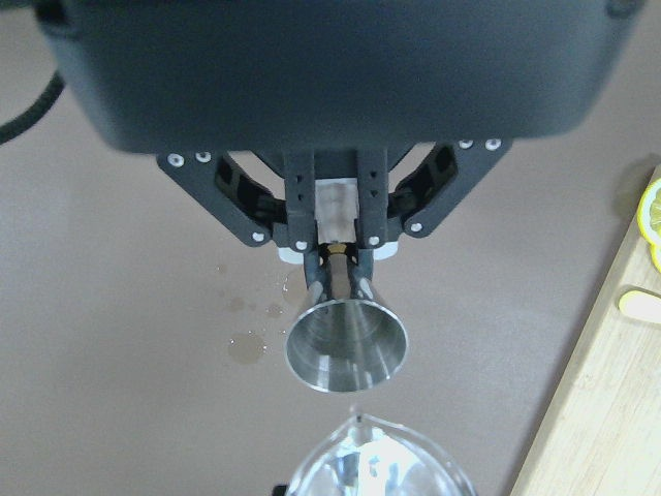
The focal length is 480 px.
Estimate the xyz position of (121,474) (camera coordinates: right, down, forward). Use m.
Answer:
(-0.179, 0.195, 0.406)

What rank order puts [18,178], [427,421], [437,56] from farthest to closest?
[427,421]
[18,178]
[437,56]

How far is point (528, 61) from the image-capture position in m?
0.075

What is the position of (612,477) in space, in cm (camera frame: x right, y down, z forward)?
(24.9, 20.5, 42.1)

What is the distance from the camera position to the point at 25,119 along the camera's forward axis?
0.552ft

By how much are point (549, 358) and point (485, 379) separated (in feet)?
0.192

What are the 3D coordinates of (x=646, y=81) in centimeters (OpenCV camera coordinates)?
(24.5, -12.9, 37.1)

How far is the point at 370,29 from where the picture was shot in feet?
0.225

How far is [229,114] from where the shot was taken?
0.078 meters

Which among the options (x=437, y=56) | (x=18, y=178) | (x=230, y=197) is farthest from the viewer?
(x=18, y=178)

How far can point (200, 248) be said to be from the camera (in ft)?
1.223

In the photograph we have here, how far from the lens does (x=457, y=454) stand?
1.393 feet

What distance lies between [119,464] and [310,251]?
11.94 inches

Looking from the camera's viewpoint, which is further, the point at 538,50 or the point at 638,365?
the point at 638,365

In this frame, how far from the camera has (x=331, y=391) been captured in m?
0.199

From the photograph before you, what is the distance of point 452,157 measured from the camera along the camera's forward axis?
0.662ft

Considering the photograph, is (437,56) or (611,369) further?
(611,369)

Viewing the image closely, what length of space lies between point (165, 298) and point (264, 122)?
1.077 ft

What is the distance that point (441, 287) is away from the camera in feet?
1.289

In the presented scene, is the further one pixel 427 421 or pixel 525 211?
pixel 427 421

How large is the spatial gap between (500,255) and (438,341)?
0.088 meters

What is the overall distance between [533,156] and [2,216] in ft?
1.344

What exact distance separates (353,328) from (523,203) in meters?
0.234
